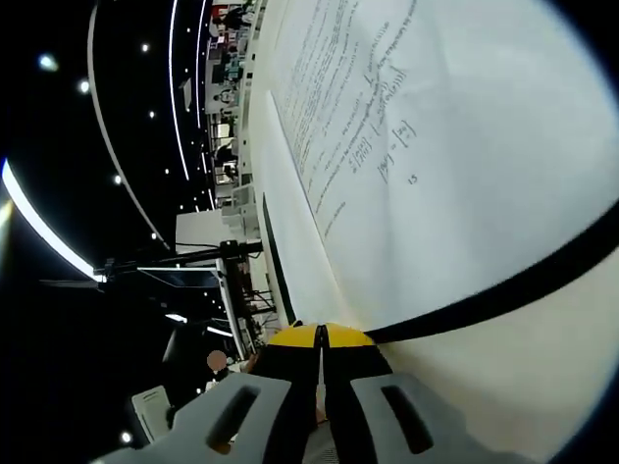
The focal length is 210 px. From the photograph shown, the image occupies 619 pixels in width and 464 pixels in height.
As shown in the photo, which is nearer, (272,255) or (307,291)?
(307,291)

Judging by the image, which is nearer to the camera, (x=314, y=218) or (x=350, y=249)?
(x=350, y=249)

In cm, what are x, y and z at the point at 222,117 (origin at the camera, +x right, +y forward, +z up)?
(-256.8, 498.0, 334.2)

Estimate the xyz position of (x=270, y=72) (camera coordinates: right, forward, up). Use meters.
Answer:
(-0.072, 0.281, 0.283)

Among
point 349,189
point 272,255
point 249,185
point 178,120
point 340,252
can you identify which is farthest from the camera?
point 178,120

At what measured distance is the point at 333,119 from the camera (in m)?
0.081

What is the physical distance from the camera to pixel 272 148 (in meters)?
0.250

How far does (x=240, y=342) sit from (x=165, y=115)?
536.1 centimetres

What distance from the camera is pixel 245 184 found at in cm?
307.6

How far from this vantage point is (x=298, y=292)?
22.1 cm

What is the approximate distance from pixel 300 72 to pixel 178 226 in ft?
16.904

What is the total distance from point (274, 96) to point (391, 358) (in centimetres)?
25.4

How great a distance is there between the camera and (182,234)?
4.112m

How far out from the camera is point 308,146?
0.376ft

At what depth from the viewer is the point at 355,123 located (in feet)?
0.215

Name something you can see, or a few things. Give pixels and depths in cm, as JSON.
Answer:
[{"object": "printed page", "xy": [437, 143], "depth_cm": 3.5}]

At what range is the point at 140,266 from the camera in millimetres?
418

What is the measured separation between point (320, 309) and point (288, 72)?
199 mm
